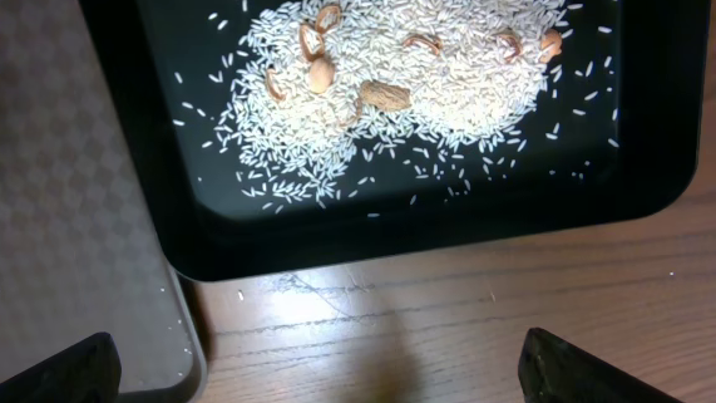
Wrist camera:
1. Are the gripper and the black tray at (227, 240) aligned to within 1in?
no
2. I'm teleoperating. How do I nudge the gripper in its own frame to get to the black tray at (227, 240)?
left by 2.2in, down by 2.0in, forward by 6.4in
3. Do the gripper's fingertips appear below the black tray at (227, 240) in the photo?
yes
